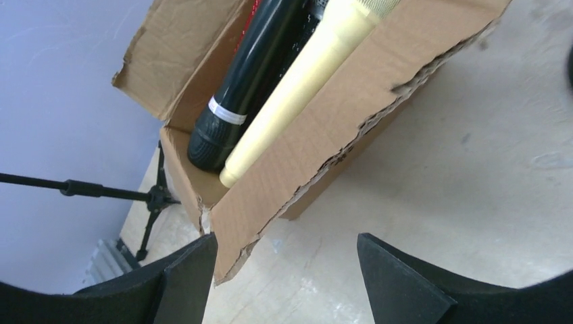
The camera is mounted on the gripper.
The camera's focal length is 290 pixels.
I'm checking: the spot at pixel (387, 249) further than 8.7 cm from the camera? Return a boolean.
Answer: True
Do you think the spot at pixel (113, 93) or the spot at pixel (29, 75) is closer to the camera? Reply in plain English.
Answer: Depth-wise, of the spot at pixel (113, 93) and the spot at pixel (29, 75), the nearer is the spot at pixel (29, 75).
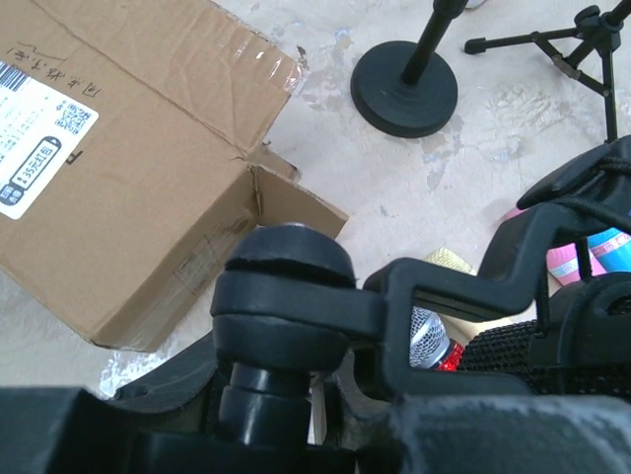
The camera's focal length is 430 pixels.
I'm checking: the spot at pixel (265, 130) further than 19 cm from the camera? Return a boolean.
Answer: True
Do you think the spot at pixel (605, 107) or the spot at pixel (172, 379) is closer to the camera? Reply in plain English.
Answer: Depth-wise, of the spot at pixel (605, 107) and the spot at pixel (172, 379), the nearer is the spot at pixel (172, 379).
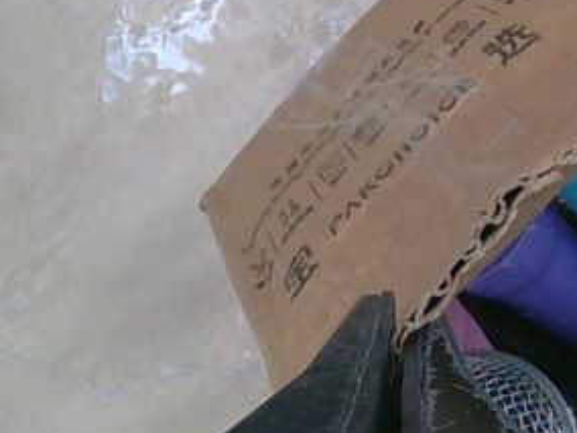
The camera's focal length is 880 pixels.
I'm checking: the spot at pixel (131, 299) further than 90 cm from the camera? Return a boolean.
Answer: False
Do you think the spot at pixel (403, 287) or the spot at pixel (470, 425) is closer to the camera? Reply in plain English.
Answer: Depth-wise, of the spot at pixel (403, 287) and the spot at pixel (470, 425), the nearer is the spot at pixel (470, 425).
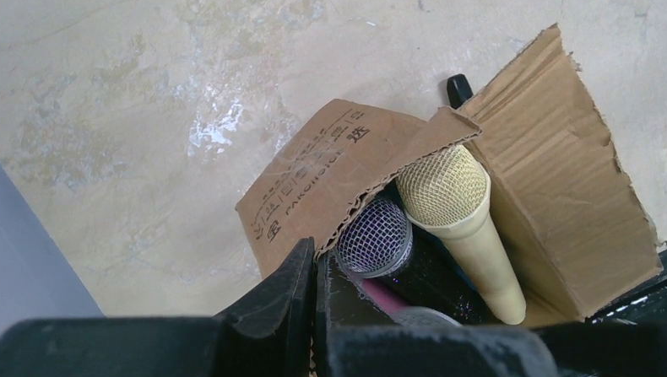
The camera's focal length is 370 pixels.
I'm checking: the spot at pixel (194, 172) further than 60 cm from the camera? Return a boolean.
Answer: False
Do you think the spot at pixel (462, 226) or the spot at pixel (469, 18) is closer to the camera? Reply in plain English.
Answer: Depth-wise, of the spot at pixel (462, 226) and the spot at pixel (469, 18), the nearer is the spot at pixel (462, 226).
